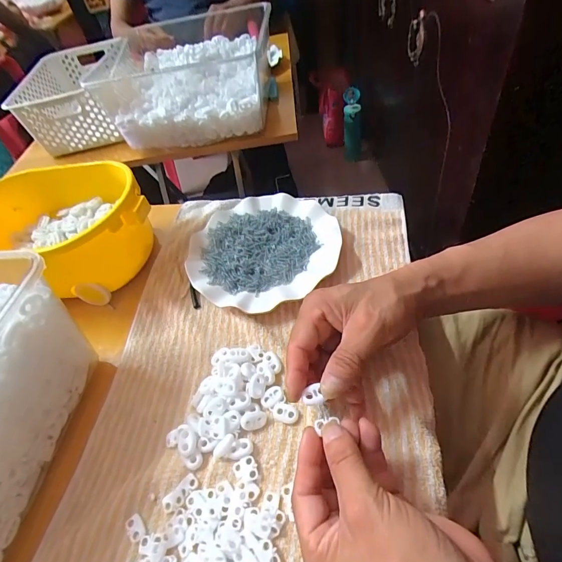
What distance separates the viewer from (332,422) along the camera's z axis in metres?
0.256

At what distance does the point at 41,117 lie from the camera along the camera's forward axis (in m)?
0.658

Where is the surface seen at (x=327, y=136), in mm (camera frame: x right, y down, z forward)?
(216, -672, 1669)

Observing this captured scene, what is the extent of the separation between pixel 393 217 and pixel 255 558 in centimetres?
37.9

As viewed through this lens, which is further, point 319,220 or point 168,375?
point 319,220

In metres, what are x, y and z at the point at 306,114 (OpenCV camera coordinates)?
(0.112, -0.737, 1.587)

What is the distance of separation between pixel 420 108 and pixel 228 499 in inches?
64.78

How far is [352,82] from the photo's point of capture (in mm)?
1369

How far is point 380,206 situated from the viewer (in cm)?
47.4

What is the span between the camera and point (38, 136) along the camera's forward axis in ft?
2.286

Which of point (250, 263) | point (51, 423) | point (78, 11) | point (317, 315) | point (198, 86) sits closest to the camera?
point (317, 315)

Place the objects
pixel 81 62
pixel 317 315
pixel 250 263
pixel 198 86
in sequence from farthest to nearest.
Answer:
pixel 81 62 > pixel 198 86 > pixel 250 263 > pixel 317 315

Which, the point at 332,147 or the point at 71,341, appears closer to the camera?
the point at 71,341

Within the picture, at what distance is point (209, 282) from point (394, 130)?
58.71 inches

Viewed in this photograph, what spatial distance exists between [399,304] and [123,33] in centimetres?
139.8

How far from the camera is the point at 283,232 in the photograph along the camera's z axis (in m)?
0.452

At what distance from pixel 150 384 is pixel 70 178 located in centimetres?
31.4

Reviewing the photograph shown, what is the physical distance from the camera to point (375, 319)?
266 millimetres

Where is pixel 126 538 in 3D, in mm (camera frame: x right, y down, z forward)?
(-119, 198, 275)

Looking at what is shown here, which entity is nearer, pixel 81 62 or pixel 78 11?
pixel 81 62

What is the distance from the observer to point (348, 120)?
1506 mm

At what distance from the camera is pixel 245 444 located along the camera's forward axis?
0.300 metres

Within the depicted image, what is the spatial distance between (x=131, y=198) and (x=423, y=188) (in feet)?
5.622
